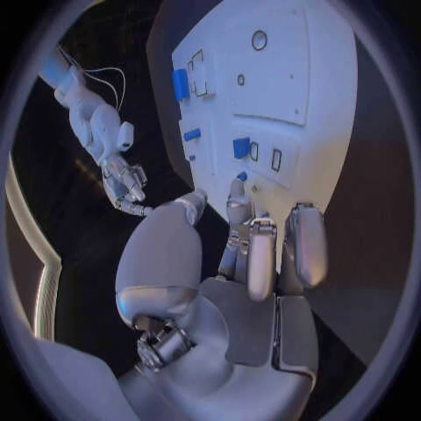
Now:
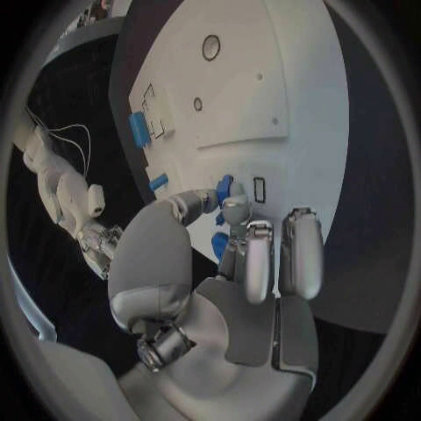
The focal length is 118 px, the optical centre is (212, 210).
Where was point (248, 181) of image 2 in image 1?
[269, 150]
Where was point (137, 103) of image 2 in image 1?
[182, 62]
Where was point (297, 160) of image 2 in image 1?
[308, 145]
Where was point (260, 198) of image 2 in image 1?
[276, 167]
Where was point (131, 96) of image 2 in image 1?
[175, 53]
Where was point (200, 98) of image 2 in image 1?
[243, 76]
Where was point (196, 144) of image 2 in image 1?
[233, 110]
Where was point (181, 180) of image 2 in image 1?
[213, 137]
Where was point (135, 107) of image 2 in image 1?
[179, 64]
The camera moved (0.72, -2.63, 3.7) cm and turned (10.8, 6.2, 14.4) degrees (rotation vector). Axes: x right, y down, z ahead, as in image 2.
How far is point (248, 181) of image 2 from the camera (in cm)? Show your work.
Match in image 1: (269, 150)
Lens distortion: too large to triangulate
Depth by eye ~ 12.3 cm
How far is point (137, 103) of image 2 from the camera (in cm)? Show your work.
Match in image 1: (182, 62)
Lens distortion: too large to triangulate
Depth by eye ~ 19.5 cm
